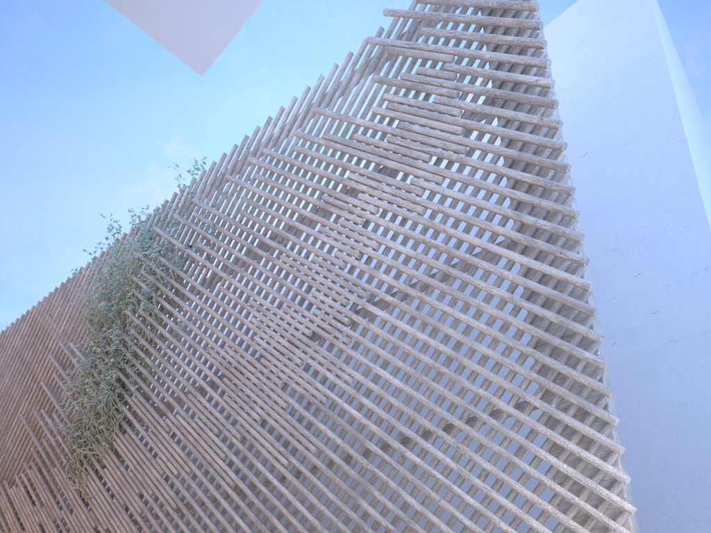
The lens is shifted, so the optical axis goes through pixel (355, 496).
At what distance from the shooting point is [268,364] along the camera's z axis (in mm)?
3249

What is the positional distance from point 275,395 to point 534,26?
2.08 metres

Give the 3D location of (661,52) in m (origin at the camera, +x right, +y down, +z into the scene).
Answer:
(1.71, -2.48, 3.20)

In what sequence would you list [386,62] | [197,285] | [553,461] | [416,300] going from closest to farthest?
[553,461]
[386,62]
[197,285]
[416,300]

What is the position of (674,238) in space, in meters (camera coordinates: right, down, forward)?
(1.67, -1.35, 3.00)

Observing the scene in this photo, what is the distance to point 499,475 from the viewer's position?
2.29m

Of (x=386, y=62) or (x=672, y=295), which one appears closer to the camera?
(x=672, y=295)

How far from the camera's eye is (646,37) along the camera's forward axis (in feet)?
10.7

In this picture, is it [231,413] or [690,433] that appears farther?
[231,413]

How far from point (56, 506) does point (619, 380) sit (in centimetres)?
408

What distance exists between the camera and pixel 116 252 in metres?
4.49

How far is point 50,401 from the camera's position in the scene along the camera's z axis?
16.4 ft

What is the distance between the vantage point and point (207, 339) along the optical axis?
3645mm

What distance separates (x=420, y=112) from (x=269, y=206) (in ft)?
3.71

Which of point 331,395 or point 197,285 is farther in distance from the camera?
point 197,285

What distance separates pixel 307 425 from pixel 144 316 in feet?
6.31

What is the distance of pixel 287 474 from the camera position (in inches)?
118

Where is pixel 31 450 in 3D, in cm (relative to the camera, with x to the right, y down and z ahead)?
(-278, -40, 490)

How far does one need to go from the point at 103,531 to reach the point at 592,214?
3735mm

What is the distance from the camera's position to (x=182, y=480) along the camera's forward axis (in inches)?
144

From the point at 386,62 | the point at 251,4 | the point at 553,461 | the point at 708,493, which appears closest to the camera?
the point at 553,461

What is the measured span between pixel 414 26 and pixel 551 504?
280cm

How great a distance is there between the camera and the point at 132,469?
3911 millimetres
